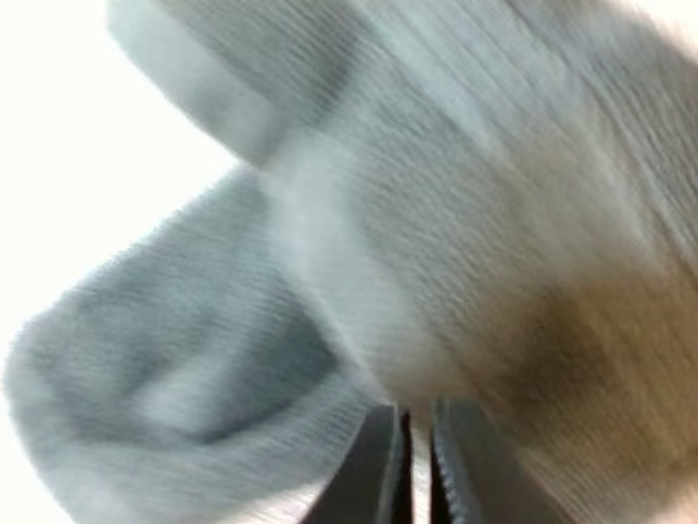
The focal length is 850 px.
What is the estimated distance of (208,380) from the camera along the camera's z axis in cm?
20.7

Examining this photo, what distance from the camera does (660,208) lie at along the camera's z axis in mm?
168

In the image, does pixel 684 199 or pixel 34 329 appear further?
pixel 34 329

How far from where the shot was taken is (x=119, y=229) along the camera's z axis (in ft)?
0.733

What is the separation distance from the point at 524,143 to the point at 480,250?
23 millimetres

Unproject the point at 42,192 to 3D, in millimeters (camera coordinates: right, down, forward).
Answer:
(-81, -18, 230)

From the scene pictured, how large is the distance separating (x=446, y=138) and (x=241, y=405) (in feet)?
0.264

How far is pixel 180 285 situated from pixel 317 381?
0.145 feet

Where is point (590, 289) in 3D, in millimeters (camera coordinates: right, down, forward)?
(49, 6, 171)

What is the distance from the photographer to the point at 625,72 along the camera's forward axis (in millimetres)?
170

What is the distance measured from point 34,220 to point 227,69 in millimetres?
76

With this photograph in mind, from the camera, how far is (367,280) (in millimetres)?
176

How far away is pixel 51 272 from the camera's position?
0.758 ft

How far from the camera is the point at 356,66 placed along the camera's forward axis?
0.597 ft

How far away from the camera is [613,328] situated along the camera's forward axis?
0.171m

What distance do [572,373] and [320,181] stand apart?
0.217 ft

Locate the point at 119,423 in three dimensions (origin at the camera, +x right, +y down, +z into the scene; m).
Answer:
(-0.057, 0.041, 0.217)

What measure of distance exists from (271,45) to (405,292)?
0.062 m

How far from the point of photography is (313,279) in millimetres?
185
